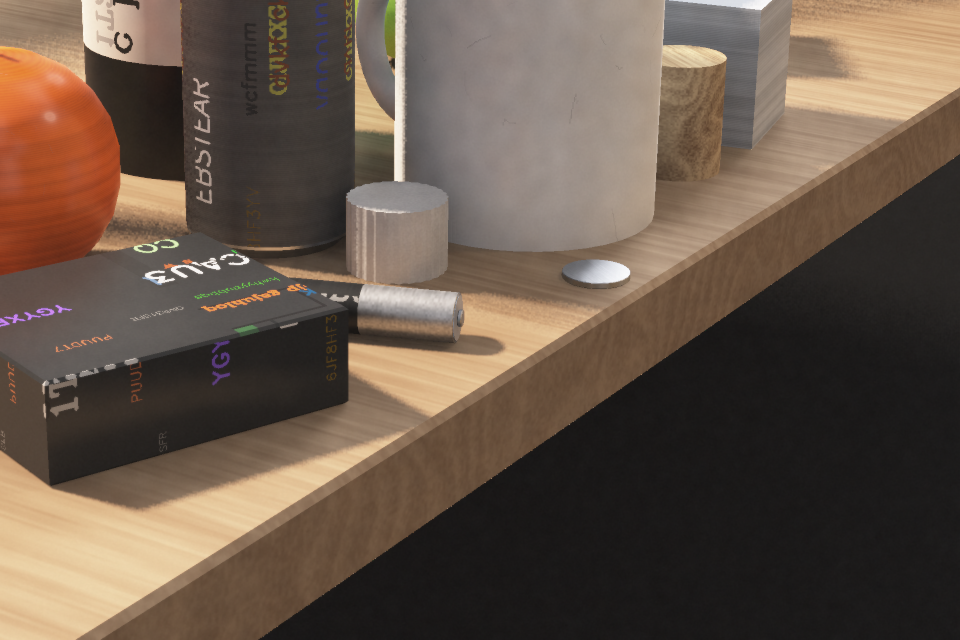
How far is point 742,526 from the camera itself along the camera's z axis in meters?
1.331

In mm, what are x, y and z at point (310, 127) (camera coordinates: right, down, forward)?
(-51, -58, 680)

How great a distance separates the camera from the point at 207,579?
1.668ft

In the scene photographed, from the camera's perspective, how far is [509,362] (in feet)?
2.038

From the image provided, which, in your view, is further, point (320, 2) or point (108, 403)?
point (320, 2)

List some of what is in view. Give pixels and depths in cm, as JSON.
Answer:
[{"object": "battery", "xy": [396, 310], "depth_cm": 62.8}, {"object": "coin", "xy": [596, 274], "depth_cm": 68.2}]

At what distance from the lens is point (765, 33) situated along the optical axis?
2.644 ft

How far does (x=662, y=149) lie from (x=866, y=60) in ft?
0.637

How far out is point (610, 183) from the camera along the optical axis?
707 mm

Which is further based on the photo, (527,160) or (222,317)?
(527,160)

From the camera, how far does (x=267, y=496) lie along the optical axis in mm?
540

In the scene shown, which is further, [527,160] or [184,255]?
[527,160]

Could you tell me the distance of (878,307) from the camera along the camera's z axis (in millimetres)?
1240

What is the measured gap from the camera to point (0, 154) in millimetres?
623

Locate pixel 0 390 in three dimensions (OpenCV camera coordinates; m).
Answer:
(-0.117, 0.017, 0.552)

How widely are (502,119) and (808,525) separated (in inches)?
26.28

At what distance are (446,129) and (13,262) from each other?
0.143 m

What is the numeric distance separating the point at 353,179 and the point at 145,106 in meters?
0.093
